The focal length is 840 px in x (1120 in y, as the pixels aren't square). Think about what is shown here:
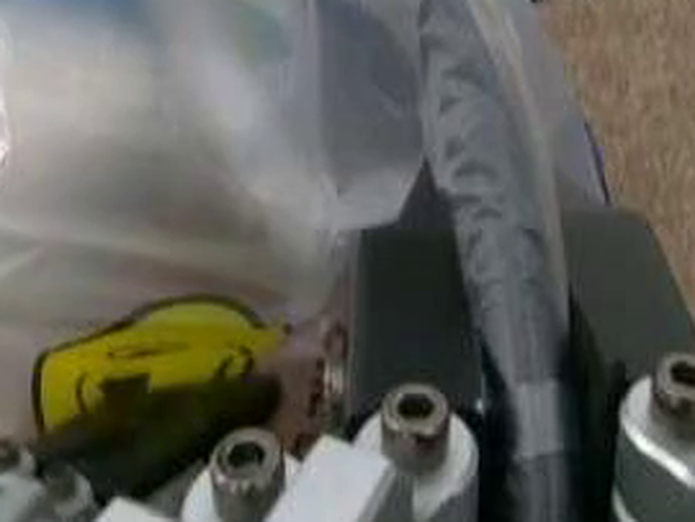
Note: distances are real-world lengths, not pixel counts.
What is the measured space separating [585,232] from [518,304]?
0.020 metres

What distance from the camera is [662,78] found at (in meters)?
0.433

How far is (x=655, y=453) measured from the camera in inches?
3.61

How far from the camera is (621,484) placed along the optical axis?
0.316 ft

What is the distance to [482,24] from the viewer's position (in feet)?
0.366

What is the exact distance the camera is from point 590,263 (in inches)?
4.47

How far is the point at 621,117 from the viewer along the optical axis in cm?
43.7

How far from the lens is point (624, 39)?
0.451 meters

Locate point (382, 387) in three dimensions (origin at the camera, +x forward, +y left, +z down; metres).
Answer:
(0.099, -0.004, 0.011)

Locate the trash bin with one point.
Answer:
[477,163]

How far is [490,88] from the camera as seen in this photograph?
11.0 cm

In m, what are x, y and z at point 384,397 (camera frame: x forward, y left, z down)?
(0.098, -0.004, 0.012)
